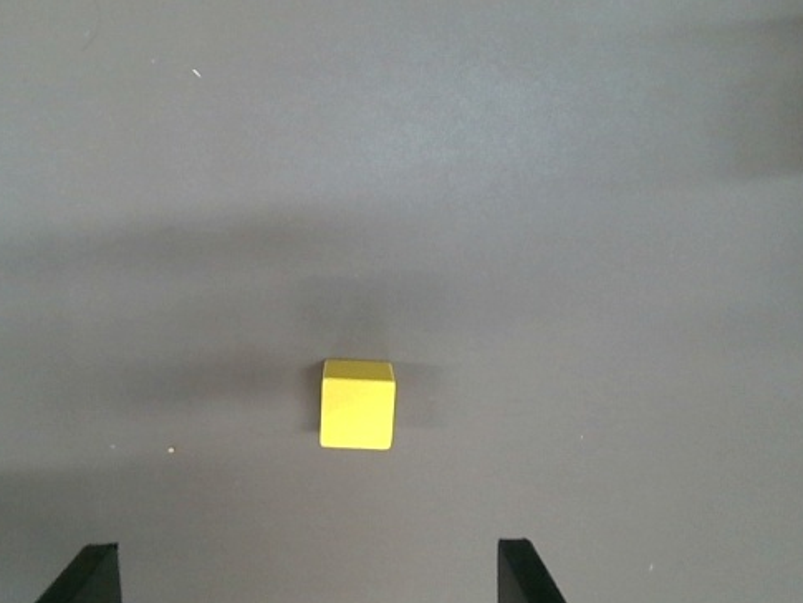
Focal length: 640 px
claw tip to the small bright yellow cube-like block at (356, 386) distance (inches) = 10
